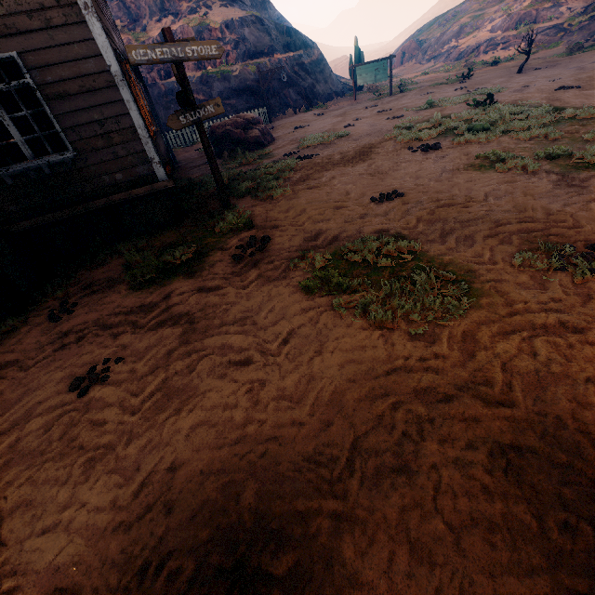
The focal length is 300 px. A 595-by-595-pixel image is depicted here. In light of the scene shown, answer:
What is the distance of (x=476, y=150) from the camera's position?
7.31m

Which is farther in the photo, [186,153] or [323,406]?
[186,153]

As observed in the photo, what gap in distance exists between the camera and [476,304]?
3.09 metres

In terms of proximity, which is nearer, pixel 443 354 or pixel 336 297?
pixel 443 354

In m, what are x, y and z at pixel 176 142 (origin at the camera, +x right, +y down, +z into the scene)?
(-7.94, -10.13, 19.47)

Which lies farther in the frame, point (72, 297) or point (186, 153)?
point (186, 153)

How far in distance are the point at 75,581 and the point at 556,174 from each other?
26.1ft

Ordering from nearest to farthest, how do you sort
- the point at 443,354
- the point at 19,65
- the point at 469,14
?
the point at 443,354, the point at 19,65, the point at 469,14

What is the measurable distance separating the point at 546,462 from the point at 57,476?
358 centimetres

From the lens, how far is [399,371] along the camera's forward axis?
2.63 m

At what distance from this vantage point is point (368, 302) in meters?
3.37

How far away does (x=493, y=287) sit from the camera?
326cm

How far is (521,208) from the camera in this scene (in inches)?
180

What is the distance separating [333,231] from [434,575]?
4.43m

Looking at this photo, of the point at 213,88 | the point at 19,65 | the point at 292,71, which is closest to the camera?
the point at 19,65

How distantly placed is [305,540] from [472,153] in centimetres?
842

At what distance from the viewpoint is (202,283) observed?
4504 mm

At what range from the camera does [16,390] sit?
3.35 metres

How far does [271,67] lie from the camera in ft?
71.1

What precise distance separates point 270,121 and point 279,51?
969 cm

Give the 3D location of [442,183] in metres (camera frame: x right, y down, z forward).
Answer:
(2.91, -2.29, 5.99)

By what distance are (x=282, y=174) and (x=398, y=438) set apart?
769 centimetres

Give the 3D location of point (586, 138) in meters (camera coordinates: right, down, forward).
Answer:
(6.17, -3.41, 6.36)
